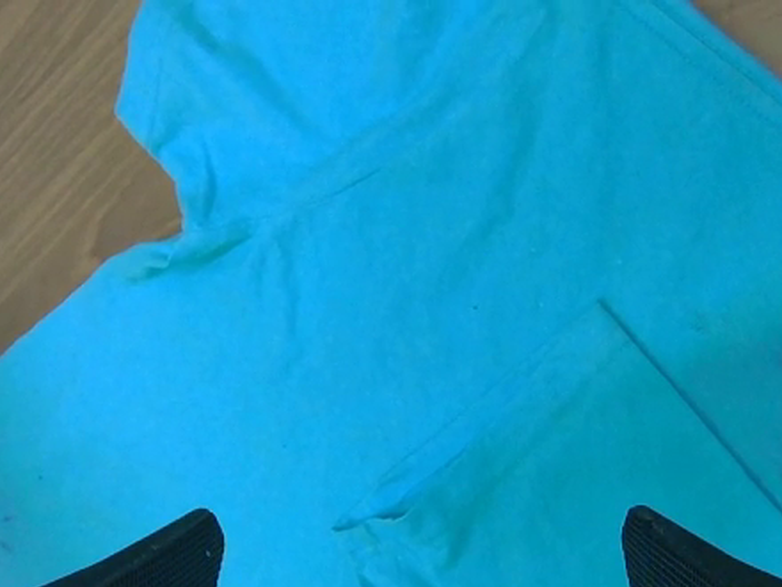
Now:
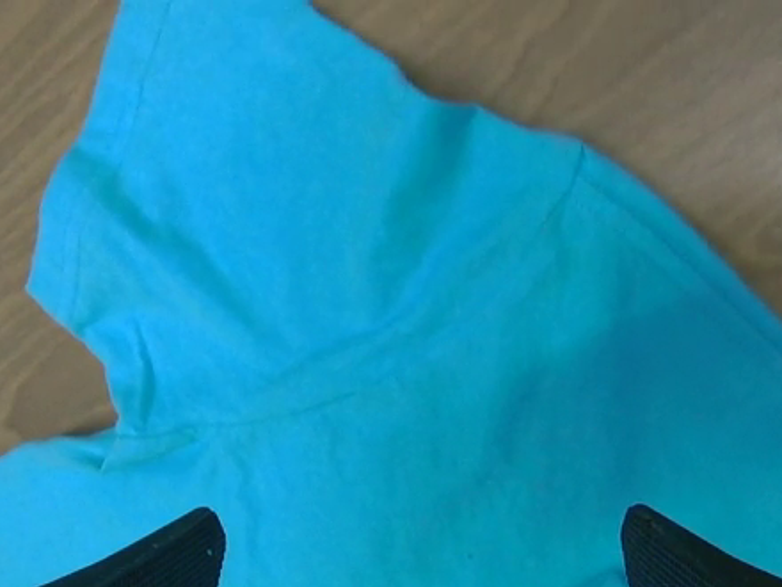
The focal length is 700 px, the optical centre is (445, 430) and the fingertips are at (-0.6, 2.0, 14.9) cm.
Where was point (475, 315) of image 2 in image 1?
[481, 81]
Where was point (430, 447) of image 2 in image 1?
[443, 209]
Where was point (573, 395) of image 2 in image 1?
[562, 141]
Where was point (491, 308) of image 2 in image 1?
[494, 72]
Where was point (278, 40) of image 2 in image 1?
out of view
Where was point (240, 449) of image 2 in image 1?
[284, 235]
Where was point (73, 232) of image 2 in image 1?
[156, 56]
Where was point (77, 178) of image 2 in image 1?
[160, 6]
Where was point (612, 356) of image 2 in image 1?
[594, 99]
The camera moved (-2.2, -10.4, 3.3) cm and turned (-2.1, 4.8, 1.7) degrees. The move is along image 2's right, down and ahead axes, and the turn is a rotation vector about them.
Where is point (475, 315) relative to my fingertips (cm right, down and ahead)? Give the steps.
In image 1: (481, 81)
Lens distortion: small
Corrected for the turn = (481, 81) rotated by (2.1, -4.8, -1.7) degrees = (411, 48)
Disparity in y = 48 - 315 = -267 px
Pixels from centre = 48 - 430 = -382 px
Depth = (focal length * move down - pixels from centre * move ahead) / disparity = (700 * (-10.4) - (-382) * 3.3) / (-267) = (-7280 - (-1260.6)) / (-267) = -6019.4 / (-267) = 22.5 cm
Right of the camera = (x - centre x) * depth / focal length = (475 - 445) * 22.5 / 700 = 1.0 cm
Down from the camera = (y - centre y) * depth / focal length = (315 - 430) * 22.5 / 700 = -3.7 cm
From the fingertips = (right, down, depth) - fingertips = (1.0, -3.7, 22.5) - (-0.6, 2.0, 14.9) = (1.6, -5.7, 7.6) cm
Would the fingertips close on that exact spot? no
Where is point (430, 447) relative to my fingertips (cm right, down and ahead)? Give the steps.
In image 1: (443, 209)
Lens distortion: small
Corrected for the turn = (443, 209) rotated by (2.1, -4.8, -1.7) degrees = (377, 180)
Disparity in y = 180 - 447 = -267 px
Pixels from centre = 180 - 430 = -250 px
Depth = (focal length * move down - pixels from centre * move ahead) / disparity = (700 * (-10.4) - (-250) * 3.3) / (-267) = (-7280 - (-825)) / (-267) = -6455 / (-267) = 24.2 cm
Right of the camera = (x - centre x) * depth / focal length = (430 - 445) * 24.2 / 700 = -0.5 cm
Down from the camera = (y - centre y) * depth / focal length = (447 - 430) * 24.2 / 700 = 0.6 cm
From the fingertips = (right, down, depth) - fingertips = (-0.5, 0.6, 24.2) - (-0.6, 2.0, 14.9) = (0.1, -1.4, 9.3) cm
Would the fingertips close on that exact spot? no
